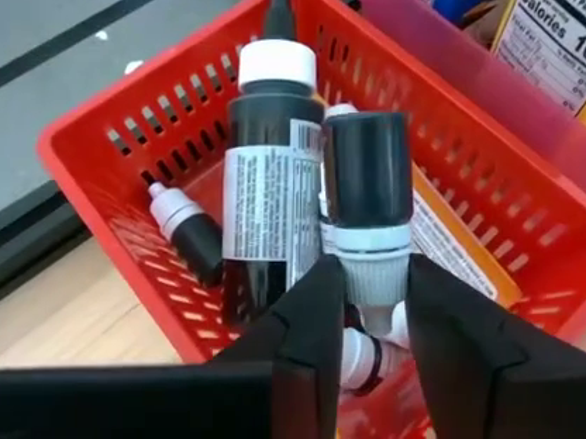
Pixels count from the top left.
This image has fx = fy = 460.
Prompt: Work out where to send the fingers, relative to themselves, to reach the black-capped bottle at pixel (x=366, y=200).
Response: It's 0.2 centimetres left, 2.1 centimetres up and 0.8 centimetres back.

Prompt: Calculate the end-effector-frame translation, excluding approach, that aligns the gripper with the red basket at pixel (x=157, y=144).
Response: Shift 7.5 centimetres left and 1.3 centimetres up.

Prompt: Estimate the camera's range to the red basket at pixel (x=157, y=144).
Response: Roughly 17.2 centimetres.

